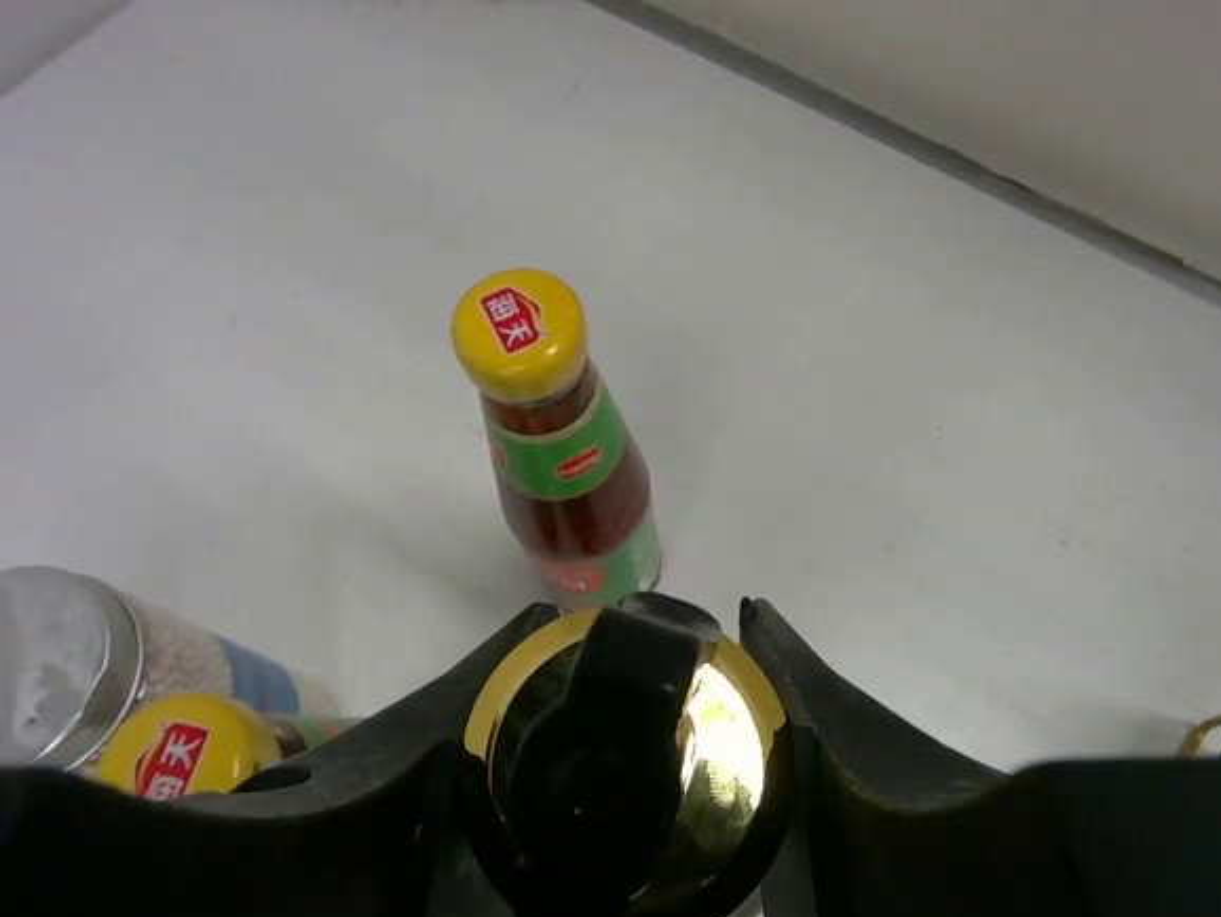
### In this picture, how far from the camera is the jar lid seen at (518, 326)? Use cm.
around 20 centimeters

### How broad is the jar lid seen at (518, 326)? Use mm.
around 33 millimeters

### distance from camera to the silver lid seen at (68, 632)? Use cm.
around 22 centimeters

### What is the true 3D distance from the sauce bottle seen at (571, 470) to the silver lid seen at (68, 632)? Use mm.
around 140 millimeters

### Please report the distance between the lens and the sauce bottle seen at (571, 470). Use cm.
around 24 centimeters

